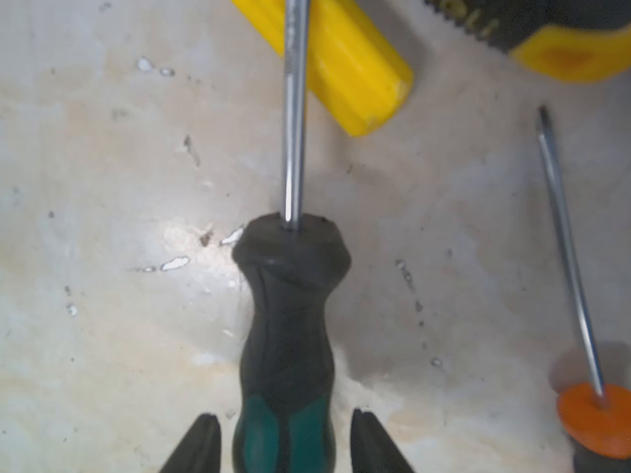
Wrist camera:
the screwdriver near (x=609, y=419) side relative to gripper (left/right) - Right
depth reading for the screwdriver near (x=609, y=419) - 8.6cm
